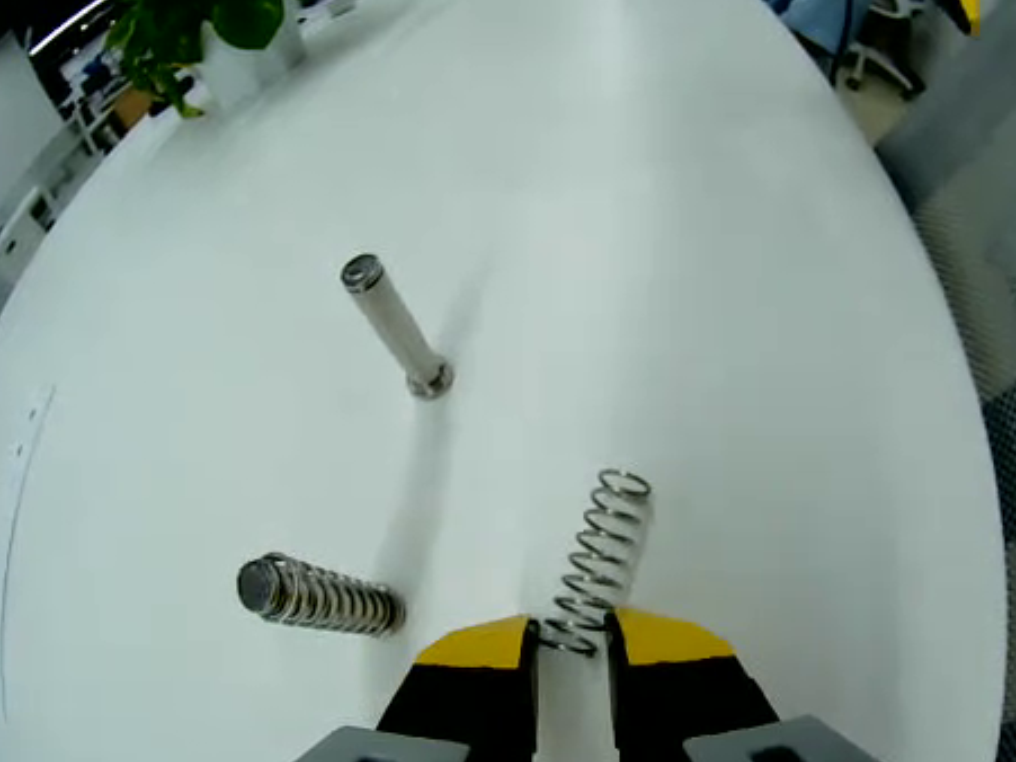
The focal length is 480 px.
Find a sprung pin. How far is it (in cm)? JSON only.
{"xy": [318, 594], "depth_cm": 9.4}
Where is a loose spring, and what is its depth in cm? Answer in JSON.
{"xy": [598, 564], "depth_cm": 13.1}
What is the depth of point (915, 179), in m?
0.195
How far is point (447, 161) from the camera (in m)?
0.234
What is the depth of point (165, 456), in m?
0.167
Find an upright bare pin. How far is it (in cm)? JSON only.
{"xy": [397, 323], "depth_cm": 13.3}
